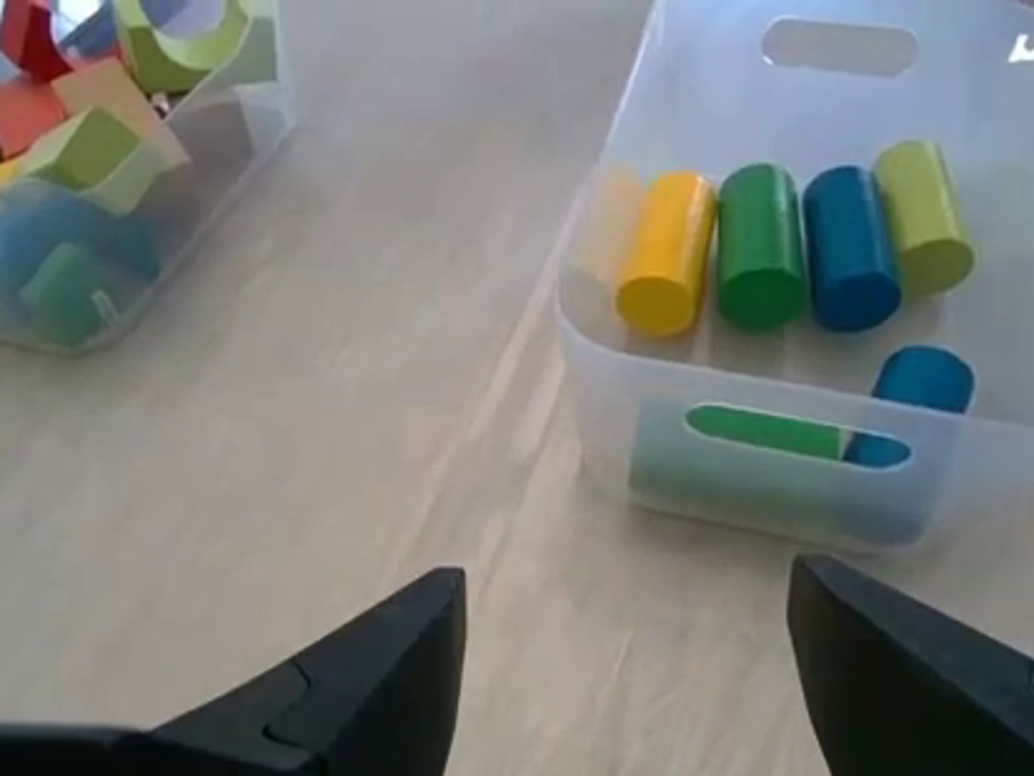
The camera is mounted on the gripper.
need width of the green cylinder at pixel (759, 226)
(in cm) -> 2.9
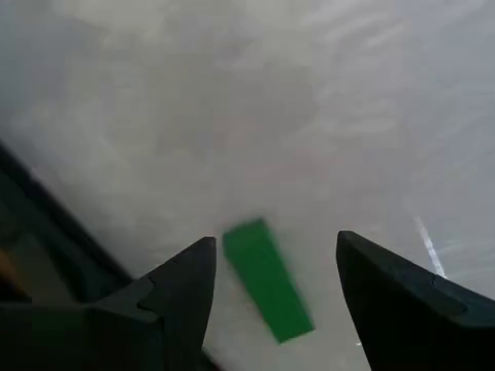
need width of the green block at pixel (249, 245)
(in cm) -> 2.4
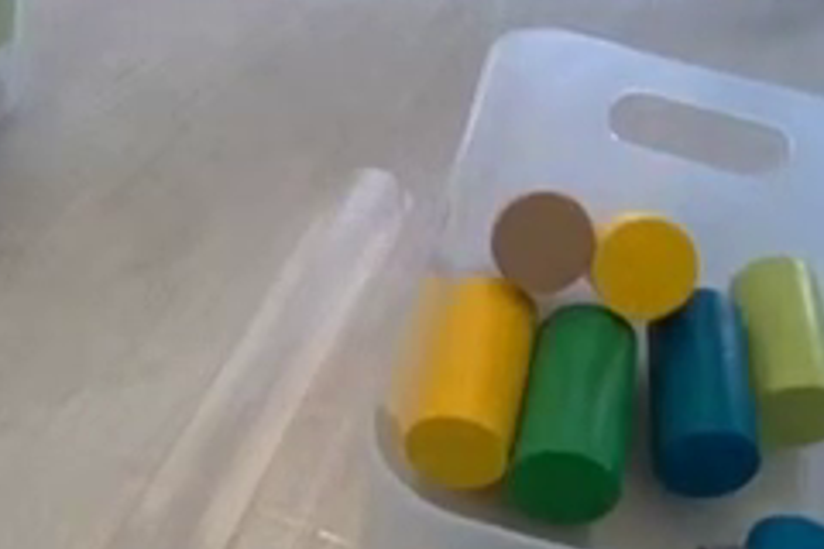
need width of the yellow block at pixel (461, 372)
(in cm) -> 3.5
